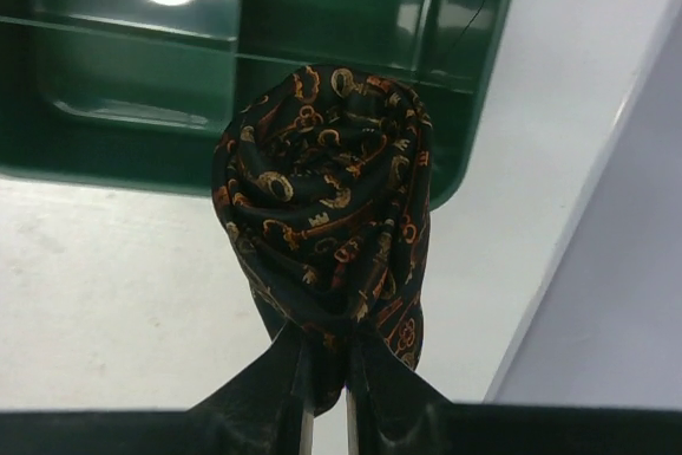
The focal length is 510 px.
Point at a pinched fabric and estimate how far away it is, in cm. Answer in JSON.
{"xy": [321, 158], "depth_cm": 13.6}
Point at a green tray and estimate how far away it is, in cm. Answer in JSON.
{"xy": [99, 64], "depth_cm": 29.0}
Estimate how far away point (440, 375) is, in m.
0.428
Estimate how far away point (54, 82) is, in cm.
29.0
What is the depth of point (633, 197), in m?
0.378
